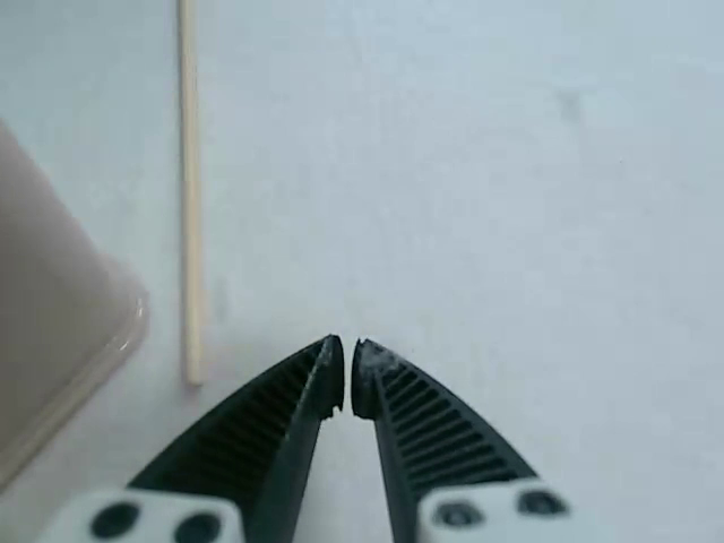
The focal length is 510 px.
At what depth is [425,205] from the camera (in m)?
0.20

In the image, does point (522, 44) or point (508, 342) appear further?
point (522, 44)

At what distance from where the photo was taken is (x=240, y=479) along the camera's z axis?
0.276ft

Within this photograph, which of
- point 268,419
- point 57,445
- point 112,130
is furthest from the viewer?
point 112,130

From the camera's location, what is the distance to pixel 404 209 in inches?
7.81

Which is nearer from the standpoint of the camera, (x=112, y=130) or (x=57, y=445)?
(x=57, y=445)

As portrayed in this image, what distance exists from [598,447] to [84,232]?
0.608 feet

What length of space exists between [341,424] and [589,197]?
0.13 m

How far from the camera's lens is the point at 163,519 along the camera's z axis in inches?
2.88

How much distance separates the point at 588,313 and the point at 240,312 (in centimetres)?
12.2

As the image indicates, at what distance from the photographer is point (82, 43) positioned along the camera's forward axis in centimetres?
22.2

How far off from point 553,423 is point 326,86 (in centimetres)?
16.3

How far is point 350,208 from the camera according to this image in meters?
0.20

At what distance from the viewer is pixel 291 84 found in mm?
223

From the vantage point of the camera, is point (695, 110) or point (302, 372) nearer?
point (302, 372)

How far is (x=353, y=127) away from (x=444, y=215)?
5.6cm

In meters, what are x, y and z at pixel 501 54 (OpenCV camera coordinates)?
(0.061, -0.103, 0.243)

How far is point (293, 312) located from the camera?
0.574 feet

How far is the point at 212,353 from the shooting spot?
166mm

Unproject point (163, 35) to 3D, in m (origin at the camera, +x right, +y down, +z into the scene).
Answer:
(-0.094, -0.105, 0.228)

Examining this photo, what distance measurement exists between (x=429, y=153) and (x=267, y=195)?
6.9 cm

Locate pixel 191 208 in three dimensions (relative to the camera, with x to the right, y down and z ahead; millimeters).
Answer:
(-68, -24, 190)

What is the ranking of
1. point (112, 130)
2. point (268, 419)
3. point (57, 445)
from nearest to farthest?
point (268, 419), point (57, 445), point (112, 130)
